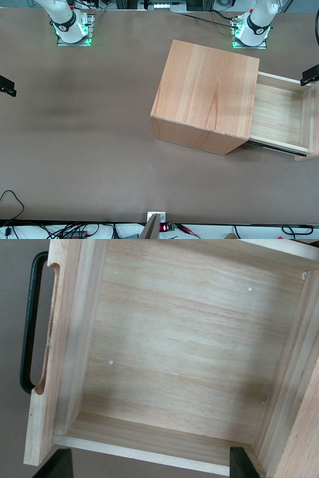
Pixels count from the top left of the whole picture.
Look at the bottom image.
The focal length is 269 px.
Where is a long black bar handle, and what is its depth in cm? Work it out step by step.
Location: (31, 323)
Endpoints: (26, 391), (40, 252)
Apparent size = √((40 − 26)² + (391 − 252)²) = 140 px
Physical size ≈ 16.4 cm
Distance = focal length × physical size ÷ apparent size = 269 × 16.4 ÷ 140 = 31.5 cm
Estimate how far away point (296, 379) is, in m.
0.296
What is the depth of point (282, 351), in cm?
37.7
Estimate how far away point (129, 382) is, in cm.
38.1
